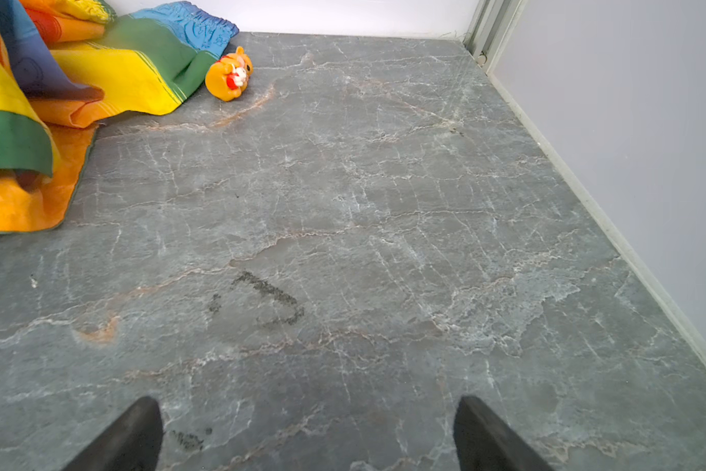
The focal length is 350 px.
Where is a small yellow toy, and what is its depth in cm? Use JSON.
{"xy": [228, 75], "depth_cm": 27.2}
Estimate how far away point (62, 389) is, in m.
0.149
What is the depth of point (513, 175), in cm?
25.8
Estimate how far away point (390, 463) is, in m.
0.143
